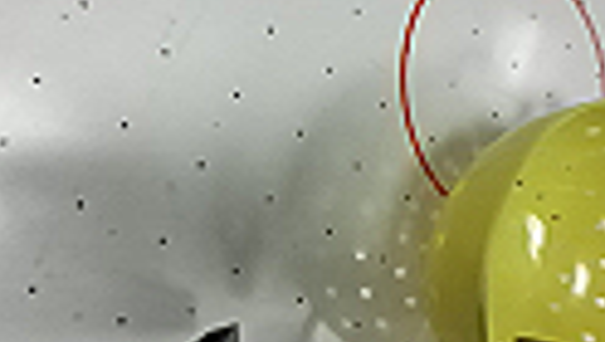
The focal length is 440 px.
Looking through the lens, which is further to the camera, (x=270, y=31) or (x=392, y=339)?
(x=392, y=339)

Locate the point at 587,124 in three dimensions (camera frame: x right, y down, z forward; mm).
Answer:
(102, -17, 158)

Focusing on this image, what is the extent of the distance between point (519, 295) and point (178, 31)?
172 mm

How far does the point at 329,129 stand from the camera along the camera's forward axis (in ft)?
0.53

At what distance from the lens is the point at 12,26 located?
0.396 ft

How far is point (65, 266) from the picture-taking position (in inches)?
5.01

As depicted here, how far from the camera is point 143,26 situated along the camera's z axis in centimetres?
13.4

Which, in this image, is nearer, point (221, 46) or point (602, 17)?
point (221, 46)

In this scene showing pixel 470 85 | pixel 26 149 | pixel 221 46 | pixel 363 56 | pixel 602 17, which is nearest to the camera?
pixel 26 149

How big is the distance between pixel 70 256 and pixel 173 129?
47mm

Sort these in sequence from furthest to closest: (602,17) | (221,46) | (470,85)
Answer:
(602,17) → (470,85) → (221,46)

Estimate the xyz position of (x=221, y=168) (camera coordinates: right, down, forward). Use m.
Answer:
(-0.026, -0.001, 0.145)

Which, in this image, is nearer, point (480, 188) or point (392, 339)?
point (480, 188)

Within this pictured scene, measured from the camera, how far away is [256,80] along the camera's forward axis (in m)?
0.15

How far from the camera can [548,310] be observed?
0.19 metres

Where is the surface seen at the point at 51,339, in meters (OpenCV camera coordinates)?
(-0.071, 0.048, 0.126)

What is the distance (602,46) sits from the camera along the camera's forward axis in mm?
224

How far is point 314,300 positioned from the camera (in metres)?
0.16

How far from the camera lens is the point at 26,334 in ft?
0.41

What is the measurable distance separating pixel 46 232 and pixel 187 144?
47 mm

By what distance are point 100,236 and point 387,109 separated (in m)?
0.11

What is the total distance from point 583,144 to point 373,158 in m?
0.08

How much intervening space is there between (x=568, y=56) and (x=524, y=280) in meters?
0.11
